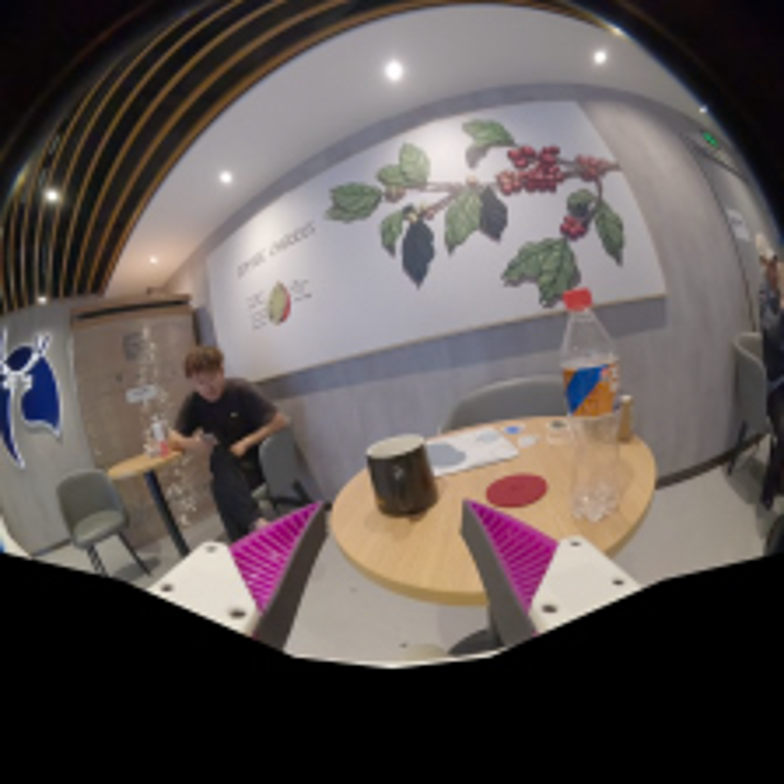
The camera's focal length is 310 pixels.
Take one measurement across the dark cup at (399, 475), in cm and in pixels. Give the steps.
True size ~ 7.9 cm
Endpoints: (374, 481), (428, 469)
Size in pixels = sqrt((428 - 374)**2 + (481 - 469)**2) = 55 px
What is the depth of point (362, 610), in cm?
106.4
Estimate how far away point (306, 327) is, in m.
1.806
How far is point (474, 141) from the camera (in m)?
1.123
